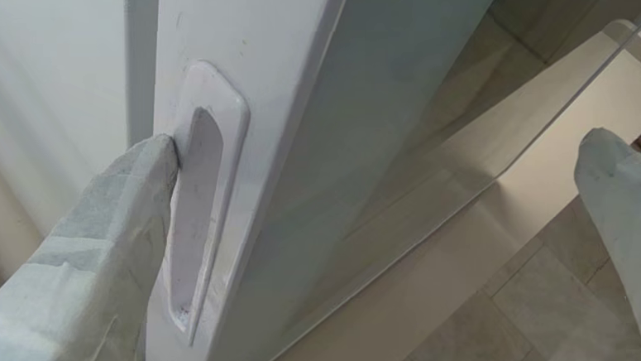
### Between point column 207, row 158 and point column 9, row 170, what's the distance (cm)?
around 29.3 cm

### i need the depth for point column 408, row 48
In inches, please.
around 5.3 in

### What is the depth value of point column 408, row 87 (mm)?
around 155 mm

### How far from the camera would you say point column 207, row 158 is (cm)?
around 14.8 cm

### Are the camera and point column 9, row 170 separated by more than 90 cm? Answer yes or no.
no

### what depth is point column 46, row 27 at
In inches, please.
around 7.2 in

